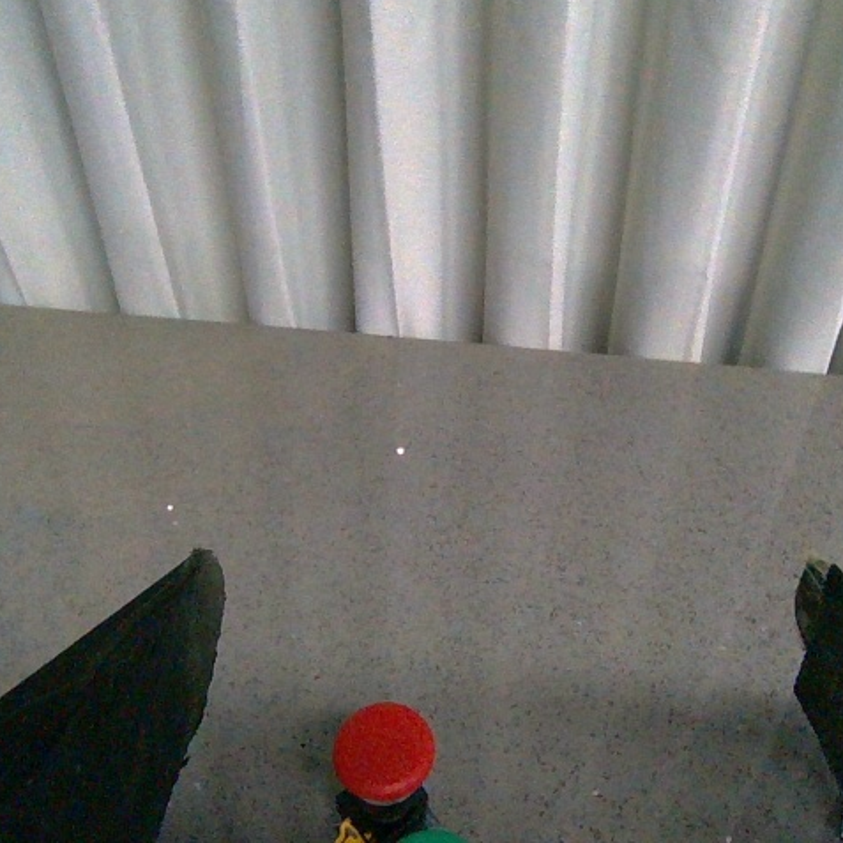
The distance between the lens and the red button at (382, 759) is 26cm.
Relative to where the gripper currently aims, the red button at (382, 759) lies 3cm to the left and 16cm down.
